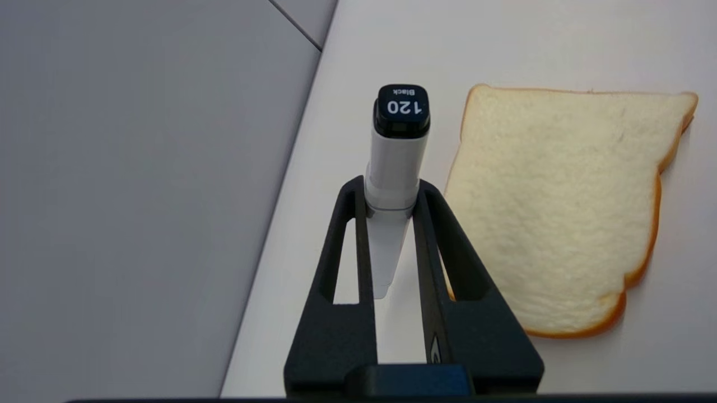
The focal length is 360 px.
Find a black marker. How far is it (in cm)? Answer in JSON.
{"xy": [396, 146], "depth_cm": 9.8}
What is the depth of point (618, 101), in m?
0.188
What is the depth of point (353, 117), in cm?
31.5
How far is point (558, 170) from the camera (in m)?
0.193
